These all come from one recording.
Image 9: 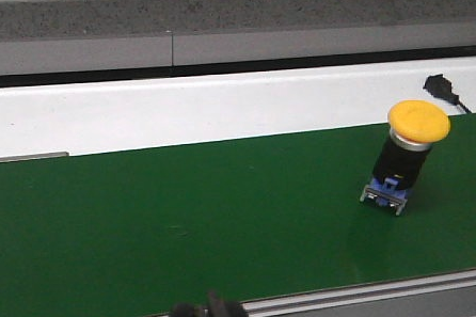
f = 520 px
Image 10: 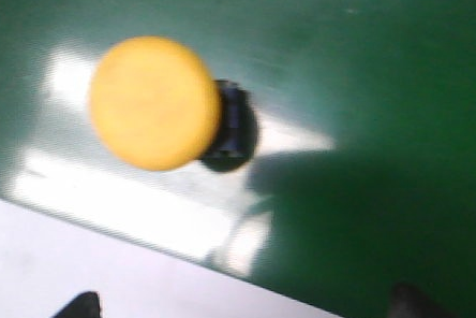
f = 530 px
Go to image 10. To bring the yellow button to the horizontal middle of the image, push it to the right.
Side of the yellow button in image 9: right.
